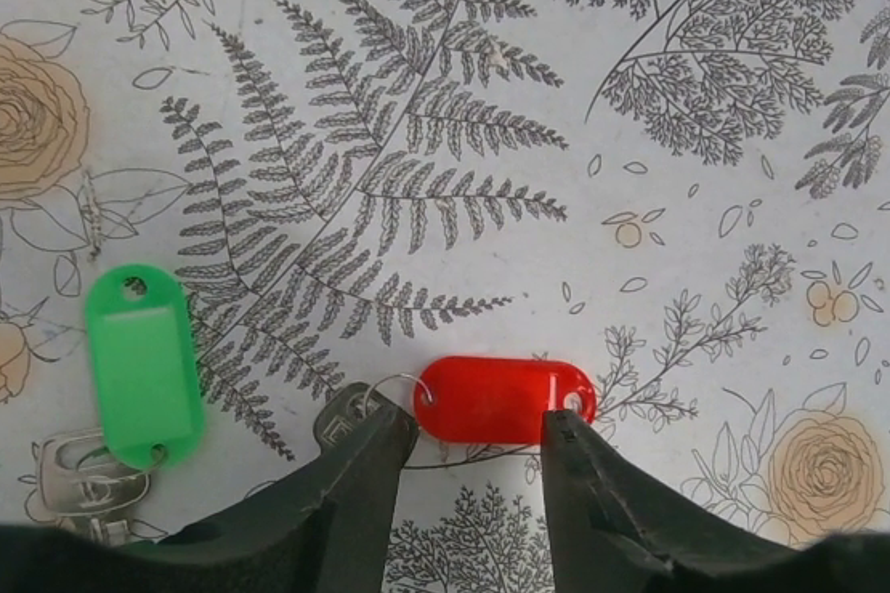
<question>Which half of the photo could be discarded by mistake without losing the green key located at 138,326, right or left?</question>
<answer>Right</answer>
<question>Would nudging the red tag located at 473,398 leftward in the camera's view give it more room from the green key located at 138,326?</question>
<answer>No</answer>
